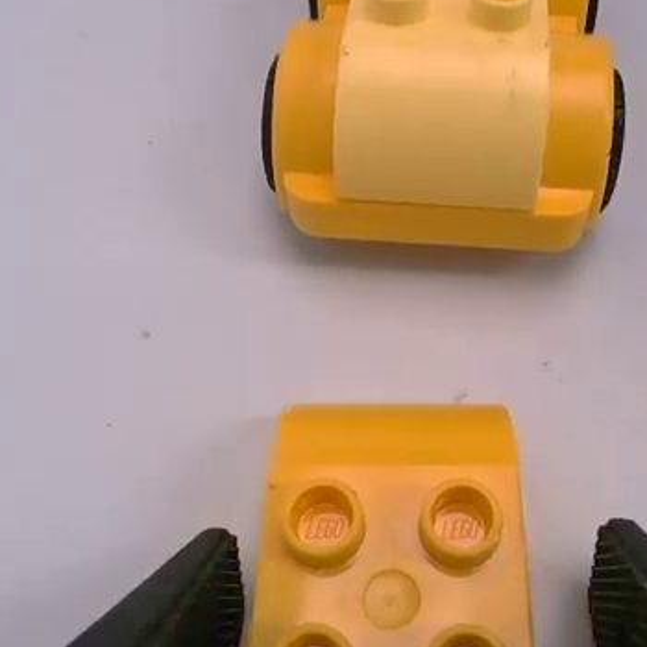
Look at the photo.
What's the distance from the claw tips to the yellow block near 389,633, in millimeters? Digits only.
16

